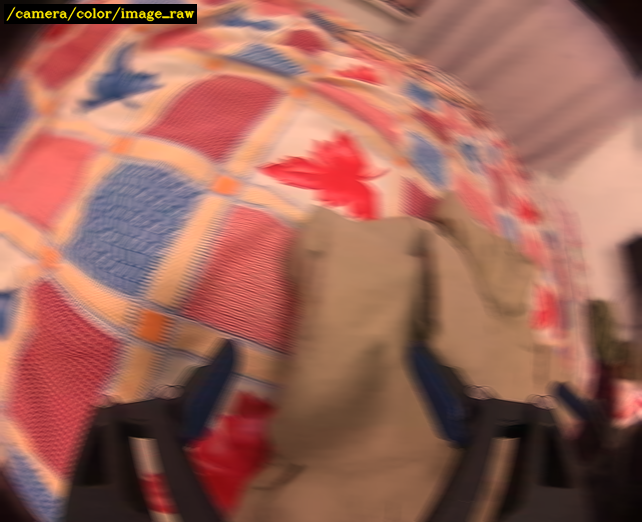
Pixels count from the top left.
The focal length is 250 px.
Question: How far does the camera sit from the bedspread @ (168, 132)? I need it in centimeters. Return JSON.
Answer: {"answer_cm": 16}

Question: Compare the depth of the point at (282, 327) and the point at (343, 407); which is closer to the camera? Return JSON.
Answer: {"answer": "point at (343, 407)"}

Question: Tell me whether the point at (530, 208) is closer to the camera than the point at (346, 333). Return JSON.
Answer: {"answer": false}

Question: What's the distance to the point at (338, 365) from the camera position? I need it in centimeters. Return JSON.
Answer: {"answer_cm": 14}

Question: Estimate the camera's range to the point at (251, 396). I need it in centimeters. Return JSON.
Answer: {"answer_cm": 14}

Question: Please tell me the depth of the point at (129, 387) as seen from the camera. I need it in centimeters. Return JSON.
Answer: {"answer_cm": 11}

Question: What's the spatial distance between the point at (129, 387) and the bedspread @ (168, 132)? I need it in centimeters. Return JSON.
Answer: {"answer_cm": 20}

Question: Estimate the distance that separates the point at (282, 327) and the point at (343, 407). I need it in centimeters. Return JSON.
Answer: {"answer_cm": 7}

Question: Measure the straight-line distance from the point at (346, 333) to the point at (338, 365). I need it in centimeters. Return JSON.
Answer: {"answer_cm": 2}

